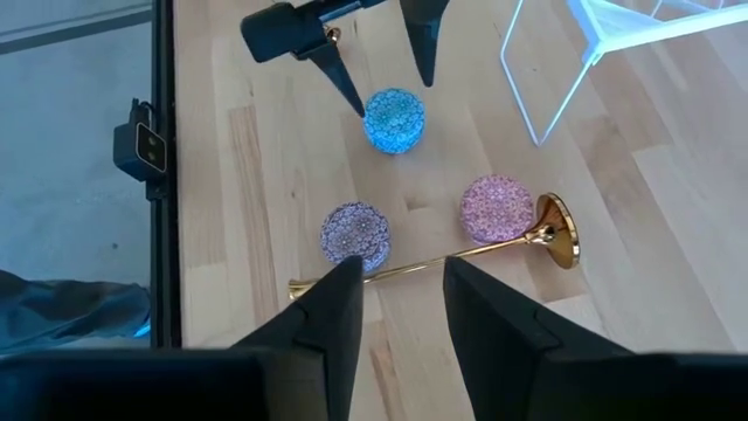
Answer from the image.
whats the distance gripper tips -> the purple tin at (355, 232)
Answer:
23.1 centimetres
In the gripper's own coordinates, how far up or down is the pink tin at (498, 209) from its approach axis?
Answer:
down: 6.2 centimetres
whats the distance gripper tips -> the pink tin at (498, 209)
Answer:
24.7 centimetres
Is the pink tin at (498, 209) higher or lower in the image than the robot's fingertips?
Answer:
higher
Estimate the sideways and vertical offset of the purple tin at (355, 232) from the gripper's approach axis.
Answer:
left: 2.6 centimetres and down: 8.2 centimetres
